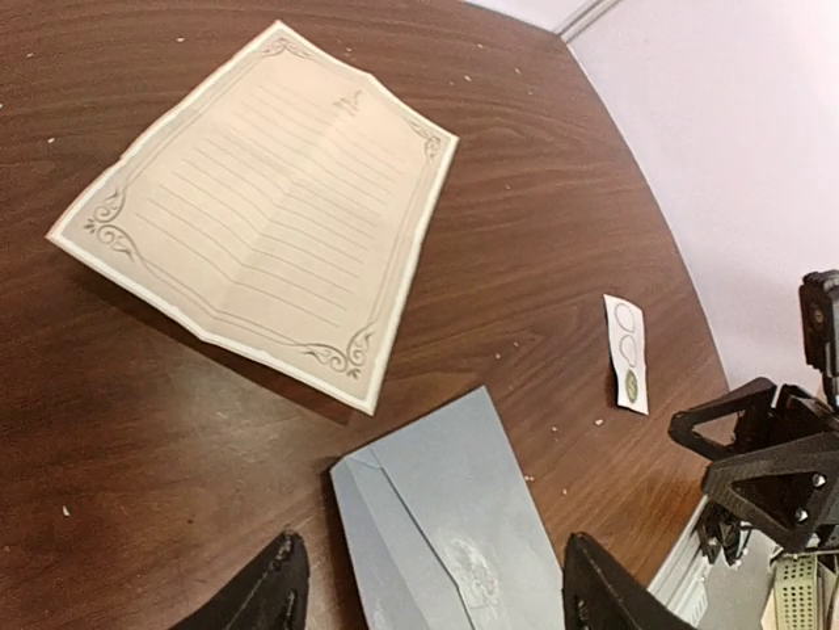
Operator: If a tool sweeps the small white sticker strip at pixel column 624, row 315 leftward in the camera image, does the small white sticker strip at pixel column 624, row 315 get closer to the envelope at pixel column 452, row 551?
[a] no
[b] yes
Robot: b
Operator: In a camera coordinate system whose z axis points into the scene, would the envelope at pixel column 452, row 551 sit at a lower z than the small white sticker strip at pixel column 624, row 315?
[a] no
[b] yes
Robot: b
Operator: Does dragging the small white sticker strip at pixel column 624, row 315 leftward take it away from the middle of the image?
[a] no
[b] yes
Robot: a
